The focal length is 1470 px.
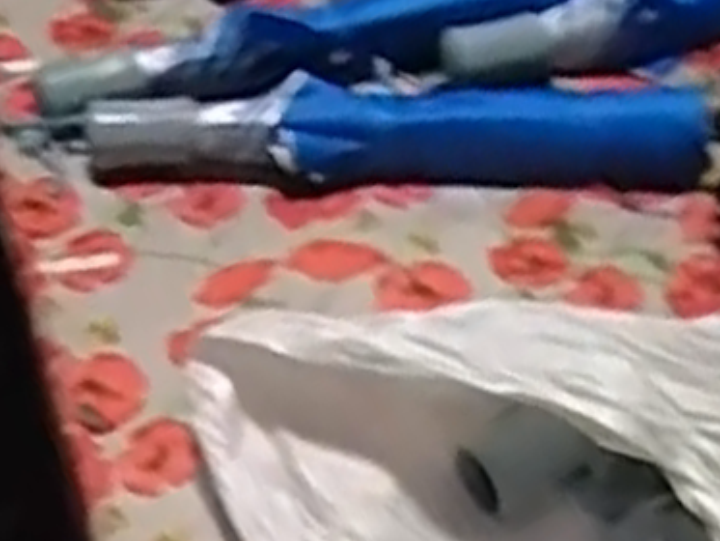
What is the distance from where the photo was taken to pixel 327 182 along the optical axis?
79.1 cm

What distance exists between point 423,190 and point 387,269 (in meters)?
0.055

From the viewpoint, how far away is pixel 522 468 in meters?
0.646

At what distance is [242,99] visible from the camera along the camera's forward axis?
81.0 centimetres

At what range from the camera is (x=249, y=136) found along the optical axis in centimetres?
78.7

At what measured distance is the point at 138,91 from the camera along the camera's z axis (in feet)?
2.665

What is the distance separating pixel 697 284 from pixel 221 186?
25.9 centimetres

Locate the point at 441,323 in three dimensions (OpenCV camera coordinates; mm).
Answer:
(37, 24, 659)

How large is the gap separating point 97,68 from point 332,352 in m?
0.276

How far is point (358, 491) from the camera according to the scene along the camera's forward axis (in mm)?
645

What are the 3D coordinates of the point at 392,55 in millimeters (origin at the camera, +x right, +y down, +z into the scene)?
(19, -125, 855)

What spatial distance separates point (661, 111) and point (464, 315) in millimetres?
198

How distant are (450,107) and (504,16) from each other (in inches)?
3.29

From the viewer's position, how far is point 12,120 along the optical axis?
83.4 centimetres

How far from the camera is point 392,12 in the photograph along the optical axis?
0.857 meters

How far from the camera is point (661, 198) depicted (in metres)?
0.798

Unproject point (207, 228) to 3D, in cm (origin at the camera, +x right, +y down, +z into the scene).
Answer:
(-8.1, -2.2, 78.4)
